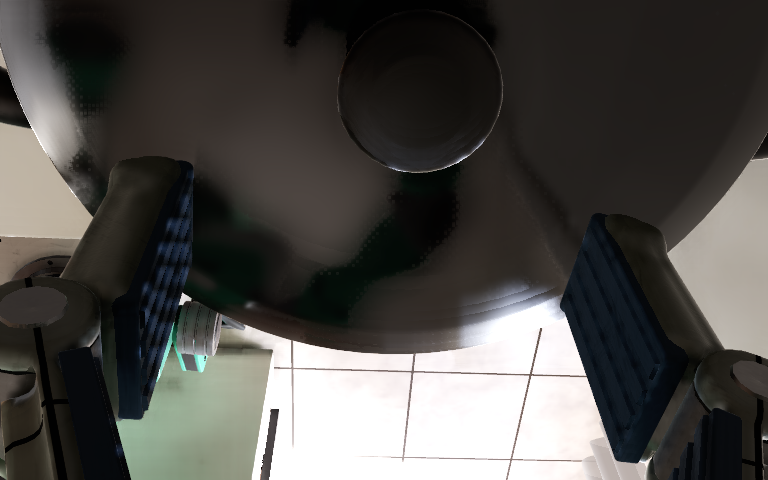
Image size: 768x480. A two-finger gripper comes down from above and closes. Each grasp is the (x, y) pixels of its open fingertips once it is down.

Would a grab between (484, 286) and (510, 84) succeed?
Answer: No

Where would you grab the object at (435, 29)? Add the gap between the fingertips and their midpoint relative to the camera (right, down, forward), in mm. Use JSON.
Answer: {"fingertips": [[298, 91], [536, 47]], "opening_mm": 64, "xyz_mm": [8, -45, 186]}

